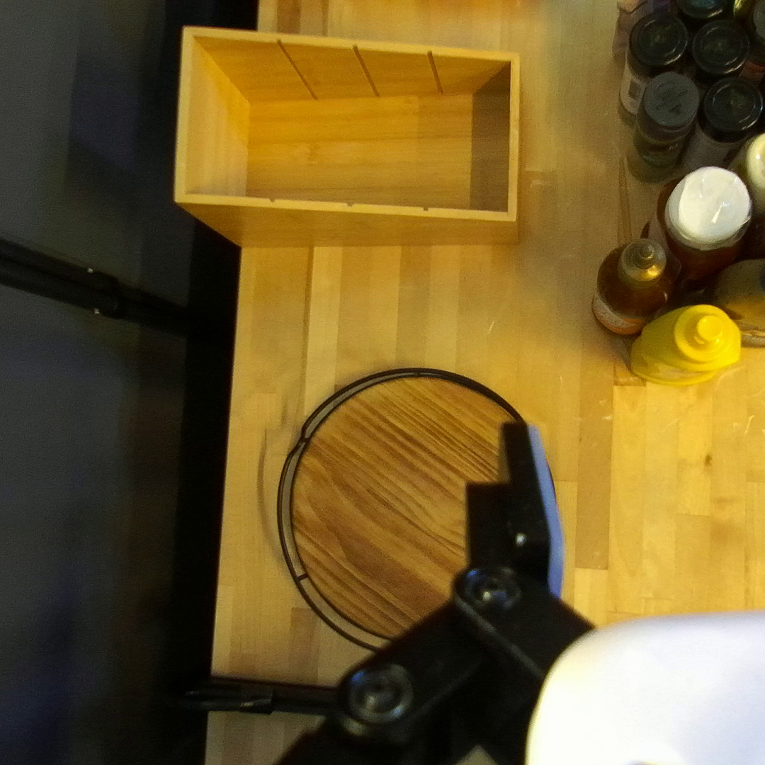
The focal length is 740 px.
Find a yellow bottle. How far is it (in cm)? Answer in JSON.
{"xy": [687, 346], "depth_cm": 51.7}
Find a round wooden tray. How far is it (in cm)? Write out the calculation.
Location: (399, 442)
Endpoints: (329, 624), (433, 369)
Apparent span = √((433 - 329)² + (624 - 369)²) = 275 px
Real span ≈ 24.1 cm
Depth = focal length × real span / apparent span = 740 × 24.1 / 275 = 64.9 cm
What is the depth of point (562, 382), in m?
0.663
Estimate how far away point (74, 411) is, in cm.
72.4
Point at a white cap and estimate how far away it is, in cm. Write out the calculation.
Location: (710, 200)
Endpoints: (679, 237), (739, 177)
Apparent span = √((739 - 679)² + (237 - 177)²) = 85 px
Real span ≈ 5.8 cm
Depth = focal length × real span / apparent span = 740 × 5.8 / 85 = 50.5 cm
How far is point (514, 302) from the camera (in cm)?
67.6
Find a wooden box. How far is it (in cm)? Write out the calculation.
Location: (347, 147)
Endpoints: (178, 134), (517, 151)
Apparent span = √((517 - 178)² + (151 - 134)²) = 339 px
Real span ≈ 29.0 cm
Depth = focal length × real span / apparent span = 740 × 29.0 / 339 = 63.3 cm
